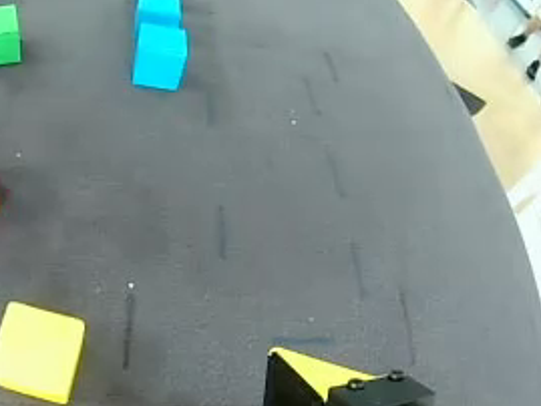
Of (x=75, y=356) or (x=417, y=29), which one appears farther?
(x=417, y=29)

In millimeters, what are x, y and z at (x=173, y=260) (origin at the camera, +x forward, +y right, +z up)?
(199, -46, -28)

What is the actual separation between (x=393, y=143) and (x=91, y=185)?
229 millimetres

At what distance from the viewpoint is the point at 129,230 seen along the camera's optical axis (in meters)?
0.20

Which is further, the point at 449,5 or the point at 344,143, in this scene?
the point at 449,5

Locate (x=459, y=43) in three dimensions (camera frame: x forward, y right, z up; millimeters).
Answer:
(2795, 1491, 1128)

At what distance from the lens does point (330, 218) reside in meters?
0.26

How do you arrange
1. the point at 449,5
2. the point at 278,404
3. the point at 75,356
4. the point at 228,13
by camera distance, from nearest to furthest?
the point at 278,404, the point at 75,356, the point at 228,13, the point at 449,5

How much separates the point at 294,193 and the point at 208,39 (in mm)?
146

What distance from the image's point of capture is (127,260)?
0.19 m

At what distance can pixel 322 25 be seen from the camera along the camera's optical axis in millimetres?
397

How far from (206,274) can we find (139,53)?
0.14 metres

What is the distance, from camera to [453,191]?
32.6cm

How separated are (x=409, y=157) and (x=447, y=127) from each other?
0.300 feet

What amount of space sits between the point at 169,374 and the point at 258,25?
0.961 ft

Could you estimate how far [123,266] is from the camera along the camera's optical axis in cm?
18.7

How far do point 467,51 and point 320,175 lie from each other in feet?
10.18

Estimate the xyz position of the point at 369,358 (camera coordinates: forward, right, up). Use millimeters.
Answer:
(215, 57, -81)

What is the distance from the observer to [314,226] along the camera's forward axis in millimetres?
246

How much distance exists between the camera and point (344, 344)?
0.698 feet

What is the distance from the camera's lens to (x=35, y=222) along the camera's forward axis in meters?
0.18

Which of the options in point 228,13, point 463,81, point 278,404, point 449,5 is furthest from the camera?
point 449,5

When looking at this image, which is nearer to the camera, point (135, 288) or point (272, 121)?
point (135, 288)
